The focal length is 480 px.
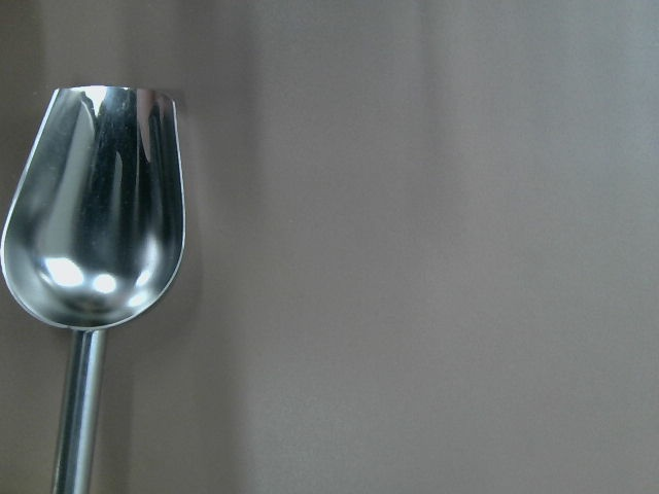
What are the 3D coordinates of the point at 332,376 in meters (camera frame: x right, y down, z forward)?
(0.001, 0.084, 0.307)

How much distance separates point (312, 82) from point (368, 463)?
0.248 m

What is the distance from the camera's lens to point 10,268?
0.835 ft

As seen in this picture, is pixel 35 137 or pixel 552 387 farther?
pixel 552 387

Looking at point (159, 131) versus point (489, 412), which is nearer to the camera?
point (159, 131)

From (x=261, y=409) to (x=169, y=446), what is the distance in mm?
62

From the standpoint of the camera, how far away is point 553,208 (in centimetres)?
31.3

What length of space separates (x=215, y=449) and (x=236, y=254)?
0.411ft

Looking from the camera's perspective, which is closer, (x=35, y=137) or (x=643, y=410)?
(x=35, y=137)

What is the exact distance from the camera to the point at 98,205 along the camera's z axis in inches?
10.53

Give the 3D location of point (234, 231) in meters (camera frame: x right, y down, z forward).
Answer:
(-0.061, -0.009, 0.303)

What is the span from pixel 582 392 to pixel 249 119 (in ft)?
0.926

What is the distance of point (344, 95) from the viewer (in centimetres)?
30.5

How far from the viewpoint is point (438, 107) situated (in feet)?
1.009

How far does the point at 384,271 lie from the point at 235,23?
0.184 m

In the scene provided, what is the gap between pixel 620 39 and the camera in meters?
0.313

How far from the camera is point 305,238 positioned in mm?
305

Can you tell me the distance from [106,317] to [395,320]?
0.564 feet

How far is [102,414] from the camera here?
0.986ft

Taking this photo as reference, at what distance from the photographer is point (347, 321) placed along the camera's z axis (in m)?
0.307

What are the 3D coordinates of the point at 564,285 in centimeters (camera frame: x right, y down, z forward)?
(15.4, 2.7, 31.4)
